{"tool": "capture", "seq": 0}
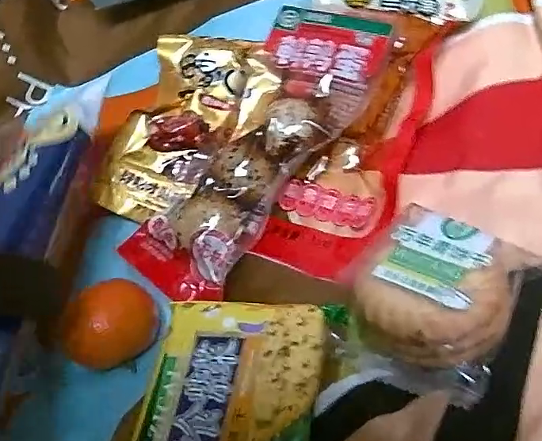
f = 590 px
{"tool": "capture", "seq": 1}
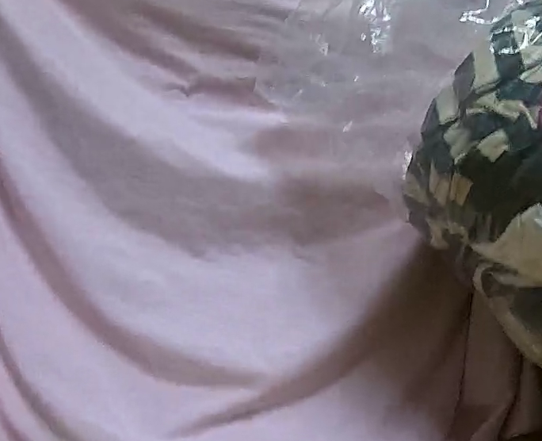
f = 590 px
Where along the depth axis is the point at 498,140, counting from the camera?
about 41.2 cm

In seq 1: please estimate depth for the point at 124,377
about 56.2 cm

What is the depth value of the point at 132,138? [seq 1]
about 61.7 cm

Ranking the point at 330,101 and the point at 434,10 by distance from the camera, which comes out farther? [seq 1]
the point at 330,101

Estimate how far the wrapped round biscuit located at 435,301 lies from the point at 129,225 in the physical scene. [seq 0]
about 14.5 cm

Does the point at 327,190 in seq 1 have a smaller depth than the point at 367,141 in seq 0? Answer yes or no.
no

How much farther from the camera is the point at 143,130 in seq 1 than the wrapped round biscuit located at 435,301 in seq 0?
46.0 cm

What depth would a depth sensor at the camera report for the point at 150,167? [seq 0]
about 25.8 cm

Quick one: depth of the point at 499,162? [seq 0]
about 22.2 cm

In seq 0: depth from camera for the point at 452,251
about 17.7 cm

